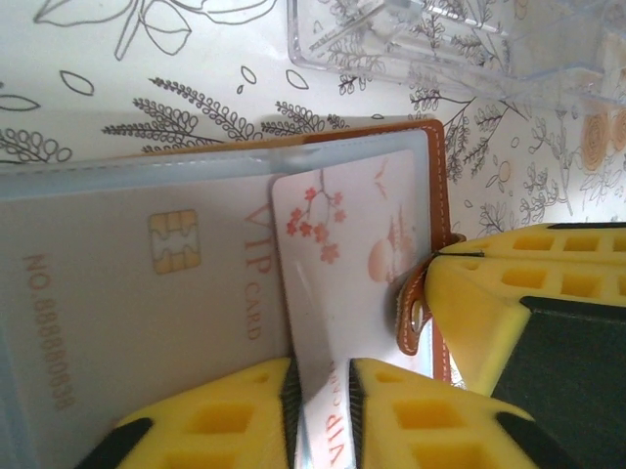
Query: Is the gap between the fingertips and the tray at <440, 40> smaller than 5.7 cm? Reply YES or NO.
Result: NO.
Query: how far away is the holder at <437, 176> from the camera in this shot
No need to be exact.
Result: Approximately 12 cm.
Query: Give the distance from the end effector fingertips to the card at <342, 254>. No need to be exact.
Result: Approximately 3 cm.
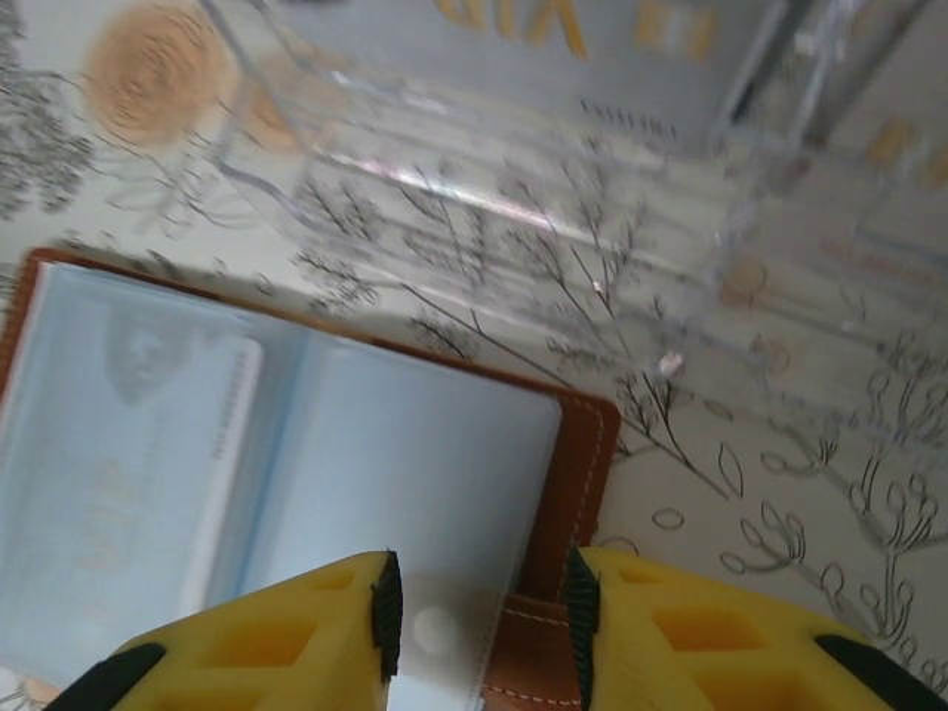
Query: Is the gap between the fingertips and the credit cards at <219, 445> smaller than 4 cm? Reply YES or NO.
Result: NO.
